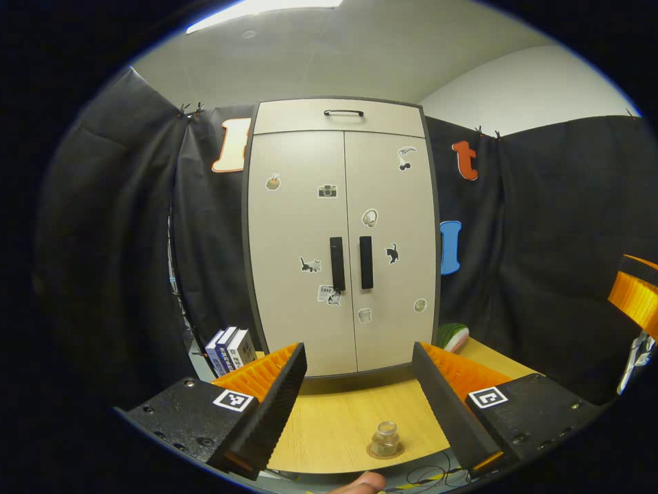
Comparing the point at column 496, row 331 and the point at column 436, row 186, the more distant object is the point at column 496, row 331.
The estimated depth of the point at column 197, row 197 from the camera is 80.4cm.
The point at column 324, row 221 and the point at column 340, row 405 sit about 64.3cm from each other.
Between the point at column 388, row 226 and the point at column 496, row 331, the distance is 119.0cm.
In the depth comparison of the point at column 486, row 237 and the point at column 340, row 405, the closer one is the point at column 340, row 405.
